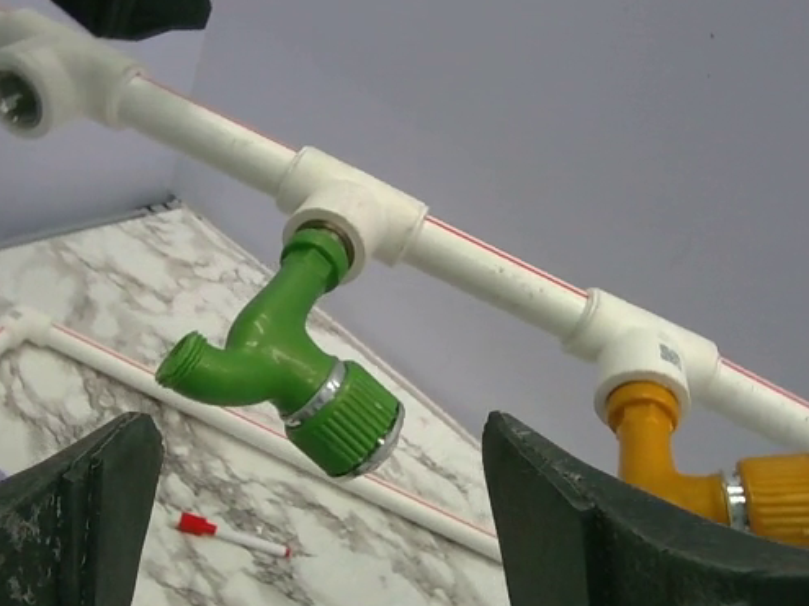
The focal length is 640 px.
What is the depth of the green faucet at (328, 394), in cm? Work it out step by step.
Actual size ~ 7.1 cm
Endpoints: (246, 306), (386, 456)
Size in the image = sqrt((386 - 246)**2 + (456 - 306)**2) = 205 px
Depth = focal length * actual size / size in the image = 640 * 7.1 / 205 = 22.2 cm
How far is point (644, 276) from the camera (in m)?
0.63
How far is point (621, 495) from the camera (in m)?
0.09
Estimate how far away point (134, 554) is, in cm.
13.3
